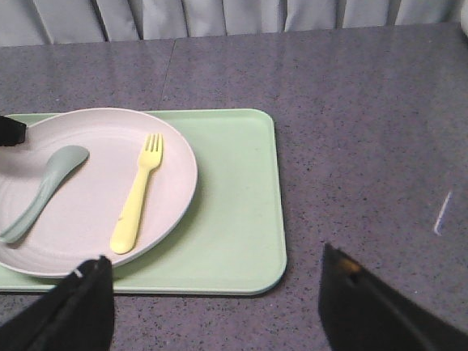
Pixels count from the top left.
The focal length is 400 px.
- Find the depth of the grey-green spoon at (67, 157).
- I'd estimate 45.4 cm.
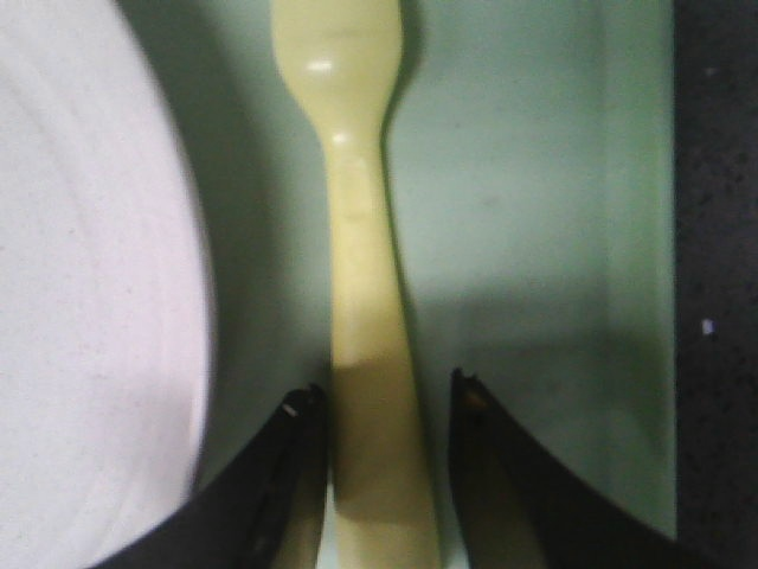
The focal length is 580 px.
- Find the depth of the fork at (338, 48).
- I'd estimate 11.6 cm.
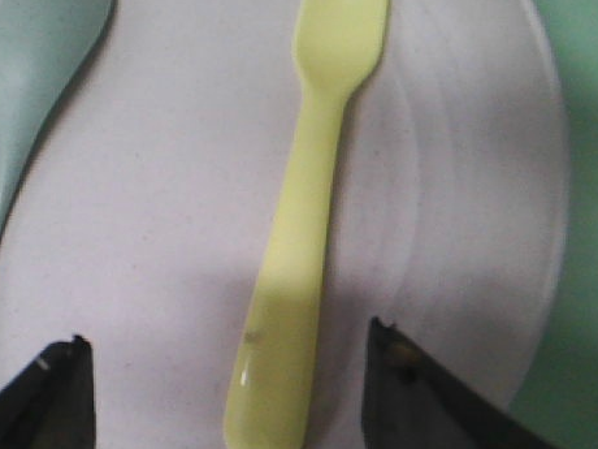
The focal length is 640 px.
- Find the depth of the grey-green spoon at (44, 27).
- I'd estimate 18.9 cm.
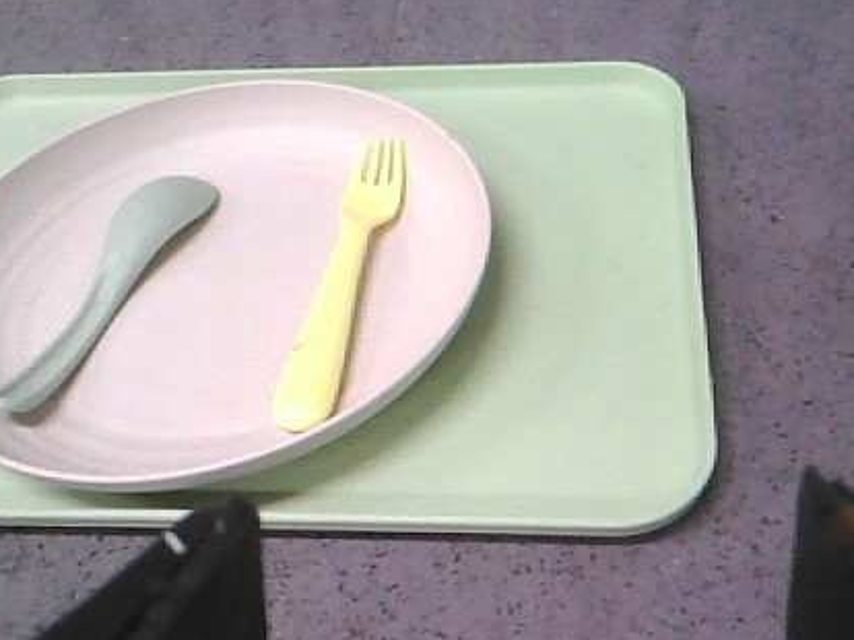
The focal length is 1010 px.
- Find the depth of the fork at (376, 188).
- I'd estimate 45.1 cm.
